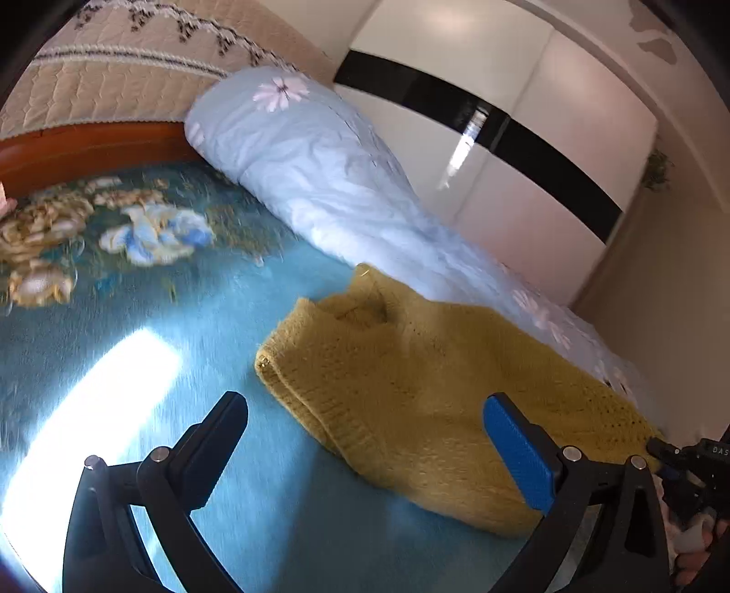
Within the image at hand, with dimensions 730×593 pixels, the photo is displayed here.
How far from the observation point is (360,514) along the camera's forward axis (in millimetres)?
147

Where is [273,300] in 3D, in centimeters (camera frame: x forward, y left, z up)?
(26.5, 8.9, 1.3)

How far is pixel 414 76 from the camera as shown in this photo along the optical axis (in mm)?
1020

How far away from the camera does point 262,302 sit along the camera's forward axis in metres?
0.255

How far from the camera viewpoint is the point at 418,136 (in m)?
1.207

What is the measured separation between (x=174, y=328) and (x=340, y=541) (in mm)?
197

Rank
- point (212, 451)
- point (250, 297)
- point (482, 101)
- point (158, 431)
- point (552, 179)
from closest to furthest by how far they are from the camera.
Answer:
point (212, 451) < point (158, 431) < point (250, 297) < point (482, 101) < point (552, 179)

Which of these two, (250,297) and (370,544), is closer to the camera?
(370,544)

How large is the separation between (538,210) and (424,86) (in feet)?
2.914

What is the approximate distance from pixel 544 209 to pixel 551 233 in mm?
151

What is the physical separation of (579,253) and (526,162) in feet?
2.038

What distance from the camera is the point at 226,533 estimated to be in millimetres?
105

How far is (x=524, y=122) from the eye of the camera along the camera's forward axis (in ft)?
3.381

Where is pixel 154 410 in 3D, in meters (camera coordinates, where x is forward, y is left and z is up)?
(0.135, 0.135, -0.063)

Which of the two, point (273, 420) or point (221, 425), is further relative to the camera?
point (273, 420)

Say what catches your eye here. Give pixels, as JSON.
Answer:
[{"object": "quilted beige headboard", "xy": [114, 82]}, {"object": "teal floral bedspread", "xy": [114, 365]}, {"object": "mustard knit sweater", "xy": [411, 388]}, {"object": "rolled pale-blue flowered quilt", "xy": [320, 183]}, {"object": "black band", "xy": [502, 114]}]

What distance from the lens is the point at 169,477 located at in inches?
2.06

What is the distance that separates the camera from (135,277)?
19.8 cm
